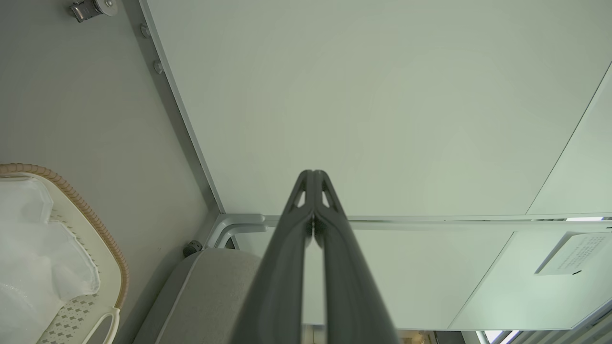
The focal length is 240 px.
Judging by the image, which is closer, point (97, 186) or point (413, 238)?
point (97, 186)

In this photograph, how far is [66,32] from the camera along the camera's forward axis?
41.8cm

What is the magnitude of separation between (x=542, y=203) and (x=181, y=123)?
3.959ft

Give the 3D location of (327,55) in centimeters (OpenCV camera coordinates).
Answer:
(4.9, -26.2, 56.1)

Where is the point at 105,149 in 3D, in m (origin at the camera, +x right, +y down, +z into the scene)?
(-0.449, -0.031, 0.502)

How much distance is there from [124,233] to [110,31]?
0.47 meters

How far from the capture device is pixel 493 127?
60.6 cm

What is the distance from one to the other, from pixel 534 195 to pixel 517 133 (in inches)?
10.71

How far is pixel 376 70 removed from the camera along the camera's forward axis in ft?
1.86

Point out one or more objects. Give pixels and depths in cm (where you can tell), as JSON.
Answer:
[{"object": "wall panel", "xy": [502, 296], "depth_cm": 99.7}, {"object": "pale paper notice", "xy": [571, 253]}]

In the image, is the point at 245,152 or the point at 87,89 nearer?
the point at 87,89

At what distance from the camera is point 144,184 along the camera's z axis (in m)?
0.61

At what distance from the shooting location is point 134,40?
58.2cm

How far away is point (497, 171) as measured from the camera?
0.68 meters

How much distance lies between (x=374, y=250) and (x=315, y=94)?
638 millimetres

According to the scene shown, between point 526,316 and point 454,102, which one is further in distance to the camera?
point 526,316

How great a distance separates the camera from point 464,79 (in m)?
0.55

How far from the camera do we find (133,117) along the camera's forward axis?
579mm
